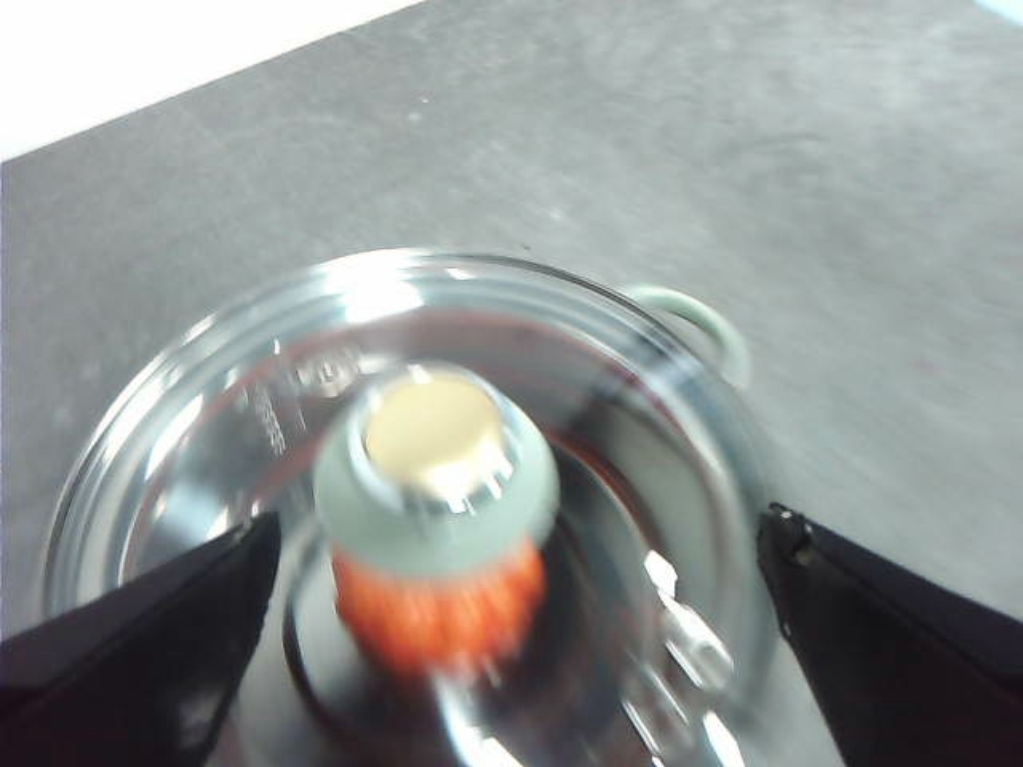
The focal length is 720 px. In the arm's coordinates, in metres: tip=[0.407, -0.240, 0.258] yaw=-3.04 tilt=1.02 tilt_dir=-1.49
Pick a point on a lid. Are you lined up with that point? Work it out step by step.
Lid: pixel (641, 655)
Where the gripper would land if lowered straight down: (504, 754)
Gap right in the image ≈ 0.053 m
Gap up in the image ≈ 0.031 m
Image right, in the arm's axes = (cos(yaw), sin(yaw)) = (cos(-3.04), sin(-3.04)) = (-0.995, -0.101)
Image up, in the arm's axes = (-sin(yaw), cos(yaw)) = (0.101, -0.995)
Move = gap right * image right + gap up * image up = 0.053 * (-0.995, -0.101) + 0.031 * (0.101, -0.995) = (-0.050, -0.036) m
New position = tip + move = (0.407, -0.240) + (-0.050, -0.036) = (0.357, -0.276) m
Distance to move = sqrt((-0.050)^2 + (-0.036)^2) = 0.062 m
Lined up (within 0.02 m)? 0.062 >= 0.02, so no
